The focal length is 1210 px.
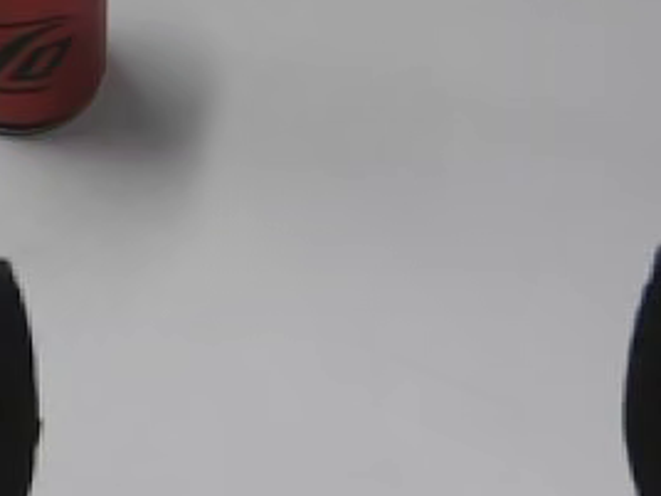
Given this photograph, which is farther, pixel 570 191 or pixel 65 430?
pixel 570 191

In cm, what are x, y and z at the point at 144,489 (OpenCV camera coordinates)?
(-5.1, 6.5, 34.4)

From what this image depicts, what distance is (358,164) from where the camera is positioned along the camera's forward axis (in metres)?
0.412

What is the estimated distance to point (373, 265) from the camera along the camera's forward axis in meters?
0.392

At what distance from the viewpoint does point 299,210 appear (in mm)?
399

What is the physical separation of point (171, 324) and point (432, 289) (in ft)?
0.274

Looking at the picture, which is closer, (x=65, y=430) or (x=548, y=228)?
(x=65, y=430)

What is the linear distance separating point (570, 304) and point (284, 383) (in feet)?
0.323

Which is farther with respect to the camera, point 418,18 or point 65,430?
point 418,18

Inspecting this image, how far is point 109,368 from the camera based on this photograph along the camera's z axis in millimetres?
361

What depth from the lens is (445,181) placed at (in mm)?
414

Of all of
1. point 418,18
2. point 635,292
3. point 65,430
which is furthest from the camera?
point 418,18

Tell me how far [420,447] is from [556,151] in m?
0.125

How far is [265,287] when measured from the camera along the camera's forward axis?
0.382 m

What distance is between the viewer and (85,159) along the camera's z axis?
39.7 cm

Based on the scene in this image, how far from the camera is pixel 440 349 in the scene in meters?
0.380

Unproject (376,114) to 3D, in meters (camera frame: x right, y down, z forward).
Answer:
(0.016, -0.047, 0.424)

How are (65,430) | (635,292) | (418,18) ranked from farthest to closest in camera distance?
(418,18)
(635,292)
(65,430)

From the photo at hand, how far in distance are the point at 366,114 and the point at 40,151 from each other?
4.39 inches

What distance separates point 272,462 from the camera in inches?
13.93

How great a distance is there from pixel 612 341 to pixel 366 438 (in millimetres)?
88

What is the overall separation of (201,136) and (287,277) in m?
0.060

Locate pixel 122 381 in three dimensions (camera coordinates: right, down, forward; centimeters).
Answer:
(-6.0, 3.8, 35.9)
